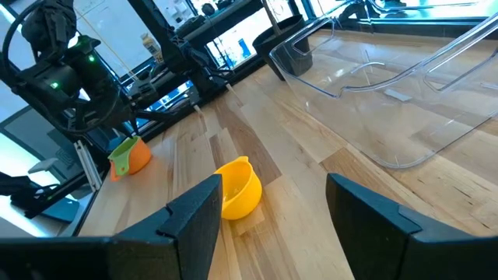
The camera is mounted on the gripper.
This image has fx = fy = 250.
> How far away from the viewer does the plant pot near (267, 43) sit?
49.9 cm
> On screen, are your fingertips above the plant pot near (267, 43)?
No
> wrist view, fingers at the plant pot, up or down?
Up
